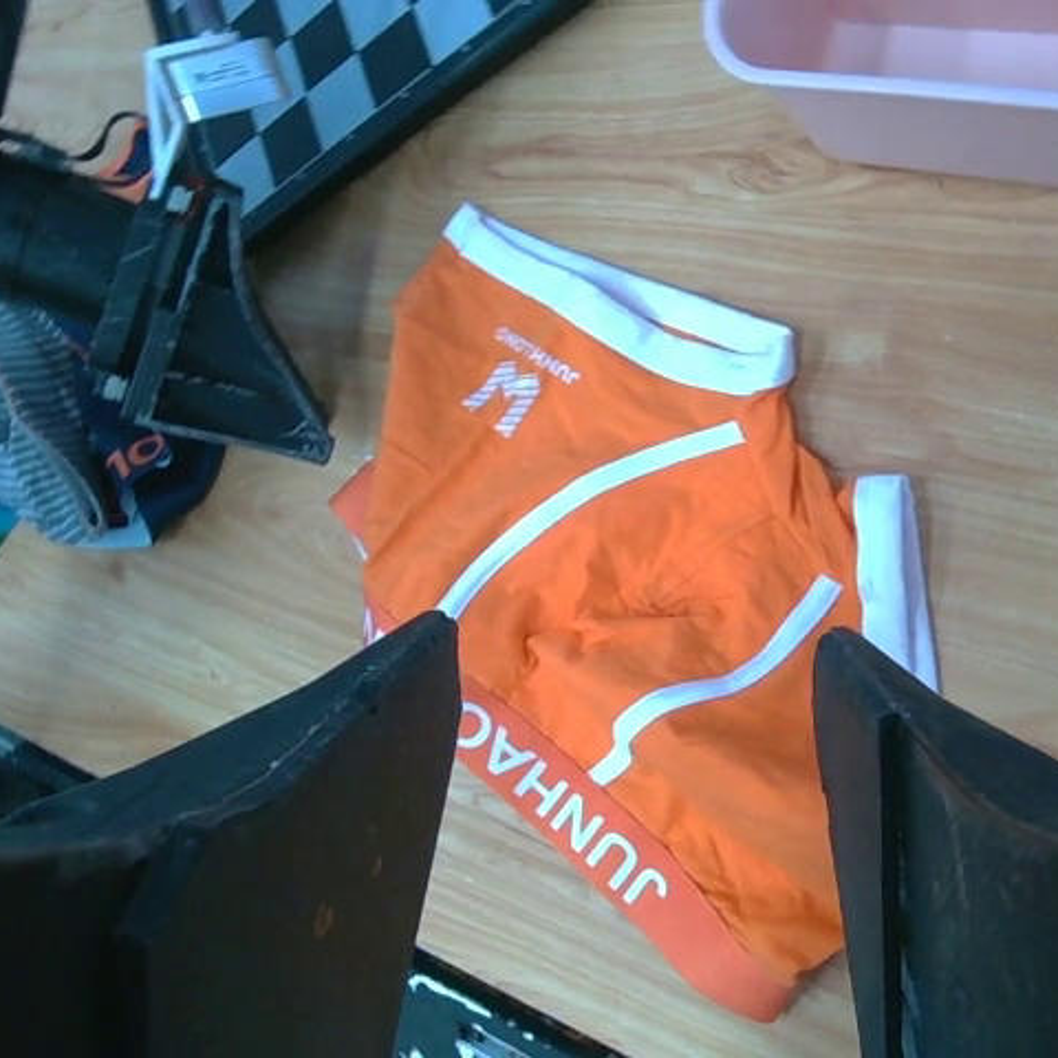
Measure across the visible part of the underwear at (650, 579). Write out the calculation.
Physical size ≈ 19.3 cm
Endpoints: (470, 766), (793, 432)
Size in pixels = √((793 − 470)² + (766 − 432)²) = 465 px
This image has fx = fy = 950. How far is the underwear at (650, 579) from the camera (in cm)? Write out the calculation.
Distance from the camera = focal length × physical size ÷ size in pixels = 950 × 19.3 ÷ 465 = 39.4 cm
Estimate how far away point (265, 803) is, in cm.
7.9
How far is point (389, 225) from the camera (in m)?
0.469
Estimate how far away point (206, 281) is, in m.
0.382
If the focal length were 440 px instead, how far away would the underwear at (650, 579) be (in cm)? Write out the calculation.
Distance from the camera = focal length × physical size ÷ size in pixels = 440 × 19.3 ÷ 465 = 18.3 cm
